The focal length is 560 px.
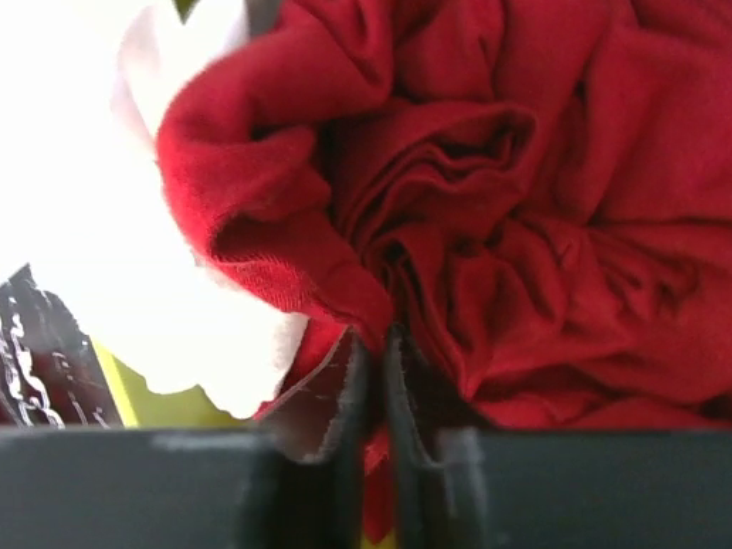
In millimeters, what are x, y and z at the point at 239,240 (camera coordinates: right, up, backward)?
(-27, 7, -118)

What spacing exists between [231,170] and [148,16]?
0.057 meters

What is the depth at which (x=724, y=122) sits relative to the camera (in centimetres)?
14.3

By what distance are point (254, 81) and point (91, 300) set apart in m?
0.074

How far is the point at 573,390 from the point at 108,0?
0.619 ft

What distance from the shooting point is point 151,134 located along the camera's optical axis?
13.3 cm

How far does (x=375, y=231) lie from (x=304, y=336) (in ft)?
0.110

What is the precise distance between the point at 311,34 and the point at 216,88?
28 millimetres

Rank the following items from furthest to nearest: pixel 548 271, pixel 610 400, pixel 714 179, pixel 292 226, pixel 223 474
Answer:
pixel 610 400
pixel 548 271
pixel 714 179
pixel 292 226
pixel 223 474

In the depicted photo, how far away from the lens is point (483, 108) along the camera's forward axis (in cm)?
14.6

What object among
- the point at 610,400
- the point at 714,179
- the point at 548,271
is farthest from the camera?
the point at 610,400

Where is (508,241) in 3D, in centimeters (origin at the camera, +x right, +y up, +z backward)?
(4.5, 1.0, -17.4)

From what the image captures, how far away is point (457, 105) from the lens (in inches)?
5.76

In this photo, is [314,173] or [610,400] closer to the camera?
[314,173]

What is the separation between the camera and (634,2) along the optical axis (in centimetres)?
15.0

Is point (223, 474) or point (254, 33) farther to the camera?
point (254, 33)

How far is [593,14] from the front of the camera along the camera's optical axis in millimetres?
141

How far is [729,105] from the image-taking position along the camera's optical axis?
0.141m

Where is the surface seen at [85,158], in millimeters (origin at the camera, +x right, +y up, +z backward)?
(-67, 28, -133)

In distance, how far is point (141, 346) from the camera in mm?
150

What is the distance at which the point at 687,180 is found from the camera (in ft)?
0.500

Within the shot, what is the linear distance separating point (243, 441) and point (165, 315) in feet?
0.372

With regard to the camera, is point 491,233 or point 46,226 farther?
point 491,233
